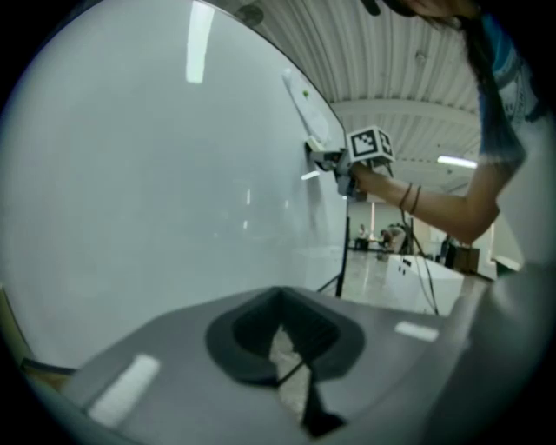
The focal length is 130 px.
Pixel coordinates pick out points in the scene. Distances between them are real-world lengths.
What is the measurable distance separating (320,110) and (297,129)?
0.877ft

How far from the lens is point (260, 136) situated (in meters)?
0.24

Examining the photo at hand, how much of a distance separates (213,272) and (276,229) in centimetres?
15.7

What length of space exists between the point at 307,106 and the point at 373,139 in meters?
0.31

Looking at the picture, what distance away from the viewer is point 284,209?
0.31 meters

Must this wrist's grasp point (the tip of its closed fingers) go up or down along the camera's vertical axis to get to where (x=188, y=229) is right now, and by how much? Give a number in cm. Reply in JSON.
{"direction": "up", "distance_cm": 4.4}

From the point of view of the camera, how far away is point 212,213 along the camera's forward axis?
0.622ft

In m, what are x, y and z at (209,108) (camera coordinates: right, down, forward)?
(-0.118, -0.194, 0.165)

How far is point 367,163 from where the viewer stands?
10.40 inches

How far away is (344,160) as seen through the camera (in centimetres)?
26.1

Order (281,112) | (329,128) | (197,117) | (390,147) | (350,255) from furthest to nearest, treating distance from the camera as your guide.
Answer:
(350,255), (329,128), (281,112), (390,147), (197,117)

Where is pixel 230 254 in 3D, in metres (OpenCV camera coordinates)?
(-0.083, 0.055, 0.214)

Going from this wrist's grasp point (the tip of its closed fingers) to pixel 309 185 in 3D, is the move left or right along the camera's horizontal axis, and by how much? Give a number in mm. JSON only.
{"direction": "right", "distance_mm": 85}

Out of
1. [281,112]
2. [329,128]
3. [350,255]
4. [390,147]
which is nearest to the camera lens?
[390,147]

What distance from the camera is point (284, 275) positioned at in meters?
0.32

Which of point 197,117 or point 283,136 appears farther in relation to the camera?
point 283,136

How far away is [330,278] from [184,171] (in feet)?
2.12

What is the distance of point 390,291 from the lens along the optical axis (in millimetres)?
1840

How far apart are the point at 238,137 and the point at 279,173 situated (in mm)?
118

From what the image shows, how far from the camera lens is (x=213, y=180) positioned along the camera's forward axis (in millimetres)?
187

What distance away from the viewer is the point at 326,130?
464mm

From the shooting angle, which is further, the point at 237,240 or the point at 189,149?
the point at 237,240

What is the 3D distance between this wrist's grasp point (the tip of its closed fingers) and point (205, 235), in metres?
0.14

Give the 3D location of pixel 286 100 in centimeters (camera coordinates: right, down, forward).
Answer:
(2.0, -35.3, 29.8)

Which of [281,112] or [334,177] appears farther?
[334,177]

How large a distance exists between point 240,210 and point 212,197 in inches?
2.10

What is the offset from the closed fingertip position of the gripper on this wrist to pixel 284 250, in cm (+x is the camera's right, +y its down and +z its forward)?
(0.5, 1.6, 20.4)
